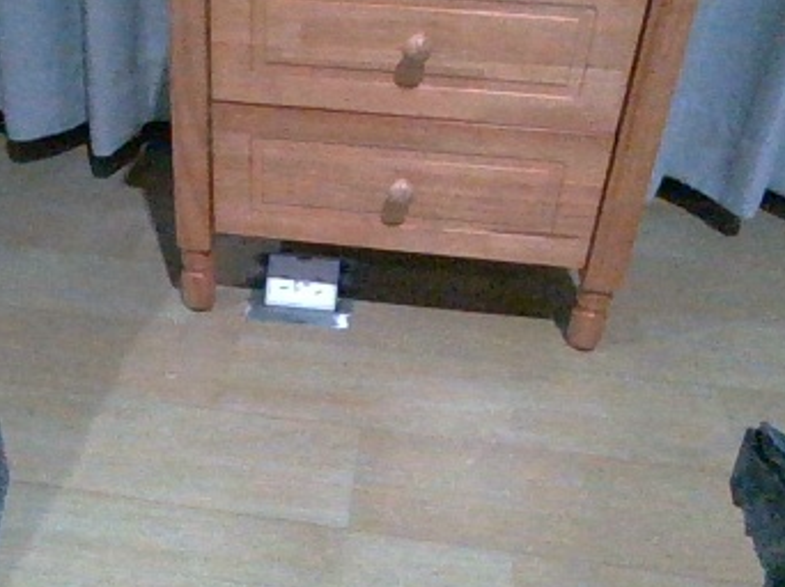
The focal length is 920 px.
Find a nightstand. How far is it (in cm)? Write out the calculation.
Location: (434, 1)
Edge pixels: (173, 30), (673, 83)
Apparent size = √((673 - 173)² + (83 - 30)²) = 503 px
Actual size ≈ 42.6 cm
Distance from the camera = focal length × actual size / apparent size = 920 × 42.6 / 503 = 77.9 cm
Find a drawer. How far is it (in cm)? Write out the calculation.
Location: (510, 44)
Edge pixels: (212, 24), (635, 52)
Apparent size = √((635 - 212)² + (52 - 24)²) = 424 px
Actual size ≈ 36.2 cm
Distance from the camera = focal length × actual size / apparent size = 920 × 36.2 / 424 = 78.5 cm
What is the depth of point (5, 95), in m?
1.191
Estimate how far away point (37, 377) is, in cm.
88.7
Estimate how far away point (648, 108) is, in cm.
76.6
